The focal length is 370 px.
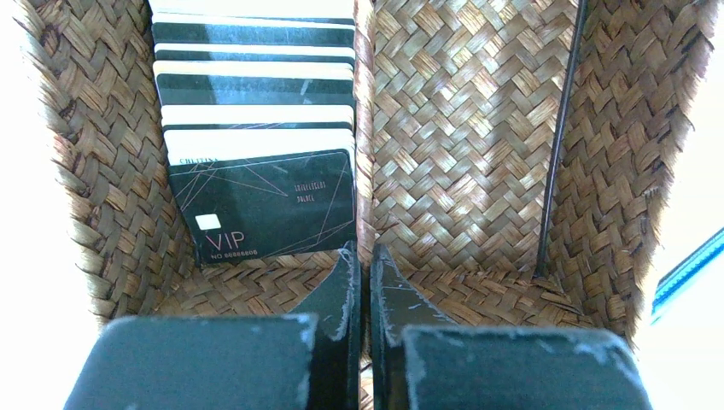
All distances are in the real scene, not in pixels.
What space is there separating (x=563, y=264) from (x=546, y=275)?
0.017 meters

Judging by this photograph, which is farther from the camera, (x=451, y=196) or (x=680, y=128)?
(x=451, y=196)

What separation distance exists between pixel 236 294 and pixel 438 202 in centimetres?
12.0

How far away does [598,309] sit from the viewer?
17.1 cm

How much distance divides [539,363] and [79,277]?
16.3 centimetres

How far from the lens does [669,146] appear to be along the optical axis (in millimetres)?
136

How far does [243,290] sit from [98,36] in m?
0.132

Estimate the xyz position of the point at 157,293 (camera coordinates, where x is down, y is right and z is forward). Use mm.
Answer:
(43, -102, 177)

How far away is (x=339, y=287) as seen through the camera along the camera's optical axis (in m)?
0.101

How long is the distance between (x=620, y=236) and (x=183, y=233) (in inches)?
8.45

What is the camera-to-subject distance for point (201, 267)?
0.209 metres

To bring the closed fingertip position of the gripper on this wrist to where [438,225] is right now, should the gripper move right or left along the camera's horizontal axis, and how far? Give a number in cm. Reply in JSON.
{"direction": "right", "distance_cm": 3.9}

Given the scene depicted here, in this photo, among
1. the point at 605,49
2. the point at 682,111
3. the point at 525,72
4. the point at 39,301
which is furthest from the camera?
the point at 39,301

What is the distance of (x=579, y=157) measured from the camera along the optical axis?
7.33 inches

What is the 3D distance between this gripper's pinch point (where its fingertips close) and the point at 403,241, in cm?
6.1

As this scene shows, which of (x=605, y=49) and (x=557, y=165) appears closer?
(x=605, y=49)

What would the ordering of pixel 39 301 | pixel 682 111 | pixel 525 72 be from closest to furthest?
1. pixel 682 111
2. pixel 525 72
3. pixel 39 301

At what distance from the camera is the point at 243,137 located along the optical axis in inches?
7.66

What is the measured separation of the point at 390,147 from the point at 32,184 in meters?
0.190

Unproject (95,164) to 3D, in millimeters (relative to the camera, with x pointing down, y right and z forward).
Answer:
(-16, -108, 144)

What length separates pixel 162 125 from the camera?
185 mm

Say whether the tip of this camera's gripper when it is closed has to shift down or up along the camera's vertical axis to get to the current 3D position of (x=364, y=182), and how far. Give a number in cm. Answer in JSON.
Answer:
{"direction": "up", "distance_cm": 2.7}

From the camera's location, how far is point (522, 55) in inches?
7.45

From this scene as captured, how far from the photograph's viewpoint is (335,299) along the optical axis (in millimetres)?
95

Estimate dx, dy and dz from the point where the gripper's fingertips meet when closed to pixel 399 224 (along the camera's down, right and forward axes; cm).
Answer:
(-0.9, 1.7, 5.6)

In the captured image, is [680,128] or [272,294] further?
[272,294]

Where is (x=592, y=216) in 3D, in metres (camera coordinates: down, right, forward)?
(0.006, 0.108, 0.177)
